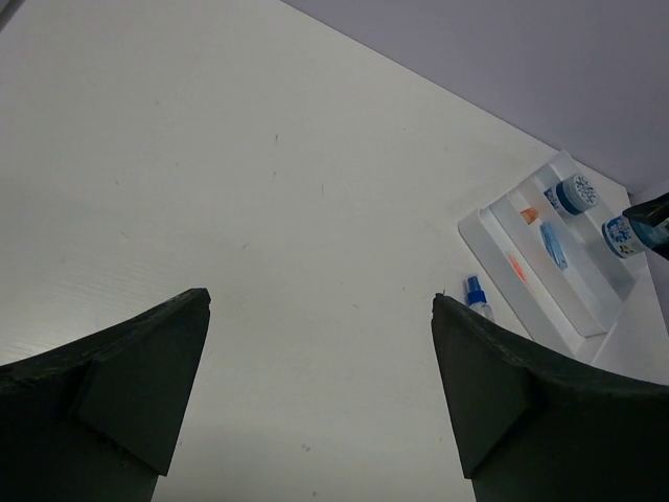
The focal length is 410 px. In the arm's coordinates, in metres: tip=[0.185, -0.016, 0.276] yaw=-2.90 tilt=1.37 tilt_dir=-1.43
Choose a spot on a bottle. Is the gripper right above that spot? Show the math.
Bottle: at (479, 302)
Going straight down, the gripper lands at: (190, 393)
Error right in the image ~ 0.341 m
Error up in the image ~ 0.137 m
Image right, in the arm's axes = (cos(yaw), sin(yaw)) = (cos(-2.90), sin(-2.90)) = (-0.971, -0.239)
Image up, in the arm's axes = (-sin(yaw), cos(yaw)) = (0.239, -0.971)
Move = error right * image right + error up * image up = 0.341 * (-0.971, -0.239) + 0.137 * (0.239, -0.971) = (-0.298, -0.215) m
New position = tip + move = (0.185, -0.016) + (-0.298, -0.215) = (-0.113, -0.231) m
Distance to move = sqrt((-0.298)**2 + (-0.215)**2) = 0.367 m
Lined up (within 0.02 m)? 0.367 >= 0.02, so no
